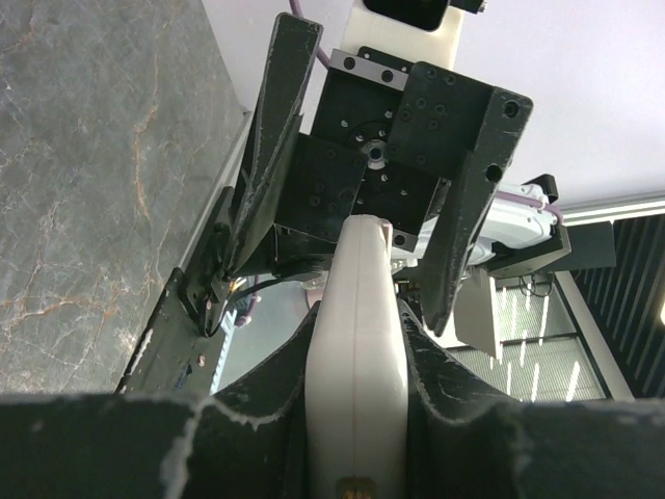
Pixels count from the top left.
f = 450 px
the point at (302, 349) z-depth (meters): 0.098
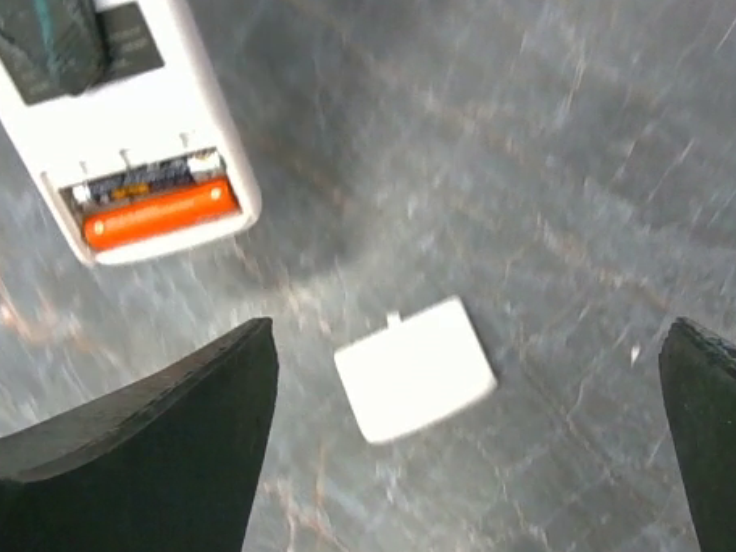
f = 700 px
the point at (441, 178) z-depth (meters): 0.248
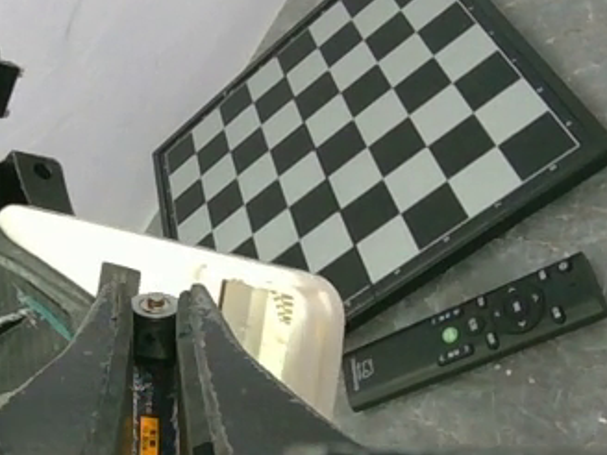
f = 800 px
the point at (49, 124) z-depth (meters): 0.742
